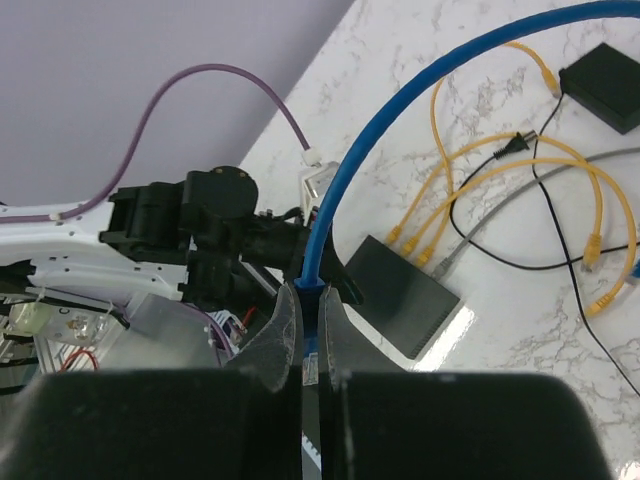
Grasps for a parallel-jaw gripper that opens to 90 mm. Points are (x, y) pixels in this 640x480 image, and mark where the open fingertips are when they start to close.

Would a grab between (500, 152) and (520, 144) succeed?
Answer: No

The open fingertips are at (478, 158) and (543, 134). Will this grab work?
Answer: Yes

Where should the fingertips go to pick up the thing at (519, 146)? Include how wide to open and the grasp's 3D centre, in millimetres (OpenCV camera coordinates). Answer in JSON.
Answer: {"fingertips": [[507, 138], [513, 158]], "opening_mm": 35, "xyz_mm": [261, -126, 528]}

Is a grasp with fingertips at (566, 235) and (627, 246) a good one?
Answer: Yes

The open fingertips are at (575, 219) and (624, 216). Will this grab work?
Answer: No

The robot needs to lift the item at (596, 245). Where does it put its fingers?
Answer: [[583, 223], [614, 225]]

